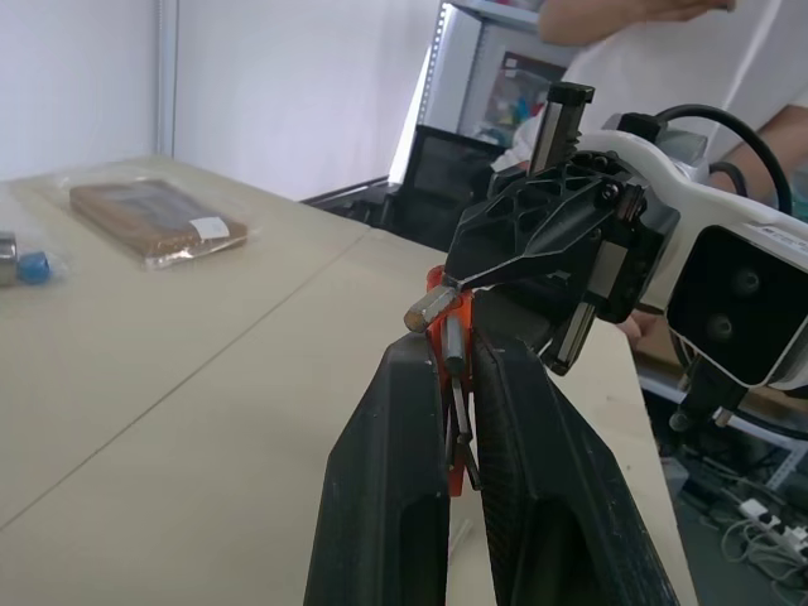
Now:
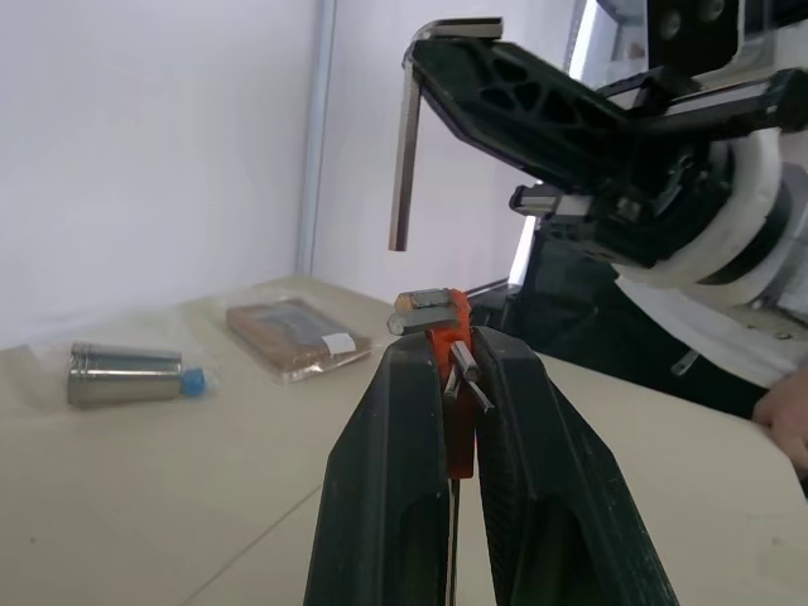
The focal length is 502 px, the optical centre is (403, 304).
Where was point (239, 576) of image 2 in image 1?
[110, 463]
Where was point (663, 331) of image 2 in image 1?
hidden
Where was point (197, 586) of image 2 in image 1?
[60, 477]
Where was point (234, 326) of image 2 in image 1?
[81, 206]
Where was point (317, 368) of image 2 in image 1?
[186, 253]
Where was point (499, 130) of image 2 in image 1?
moved
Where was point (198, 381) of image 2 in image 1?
[41, 266]
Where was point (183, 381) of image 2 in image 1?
[20, 266]
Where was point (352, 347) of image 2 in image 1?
[226, 233]
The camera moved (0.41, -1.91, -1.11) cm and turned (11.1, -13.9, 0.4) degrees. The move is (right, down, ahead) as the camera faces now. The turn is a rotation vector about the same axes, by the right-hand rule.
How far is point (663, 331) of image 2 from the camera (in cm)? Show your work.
In image 1: hidden, so can't triangulate
Depth ≈ 76.5 cm
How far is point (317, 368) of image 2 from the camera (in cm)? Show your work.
In image 1: (186, 253)
Lens distortion: small
Corrected for the turn = (186, 253) rotated by (-11.1, 13.9, -0.4) degrees = (320, 352)
Shift in y = 352 - 368 = -16 px
Pixels from centre = 352 - 304 = 48 px
Depth = (focal length × move down - pixels from centre × move ahead) / shift = (502 × (-1.91) - 48 × (-1.11)) / (-16) = (-958.82 - (-53.28)) / (-16) = -905.54 / (-16) = 56.6 cm
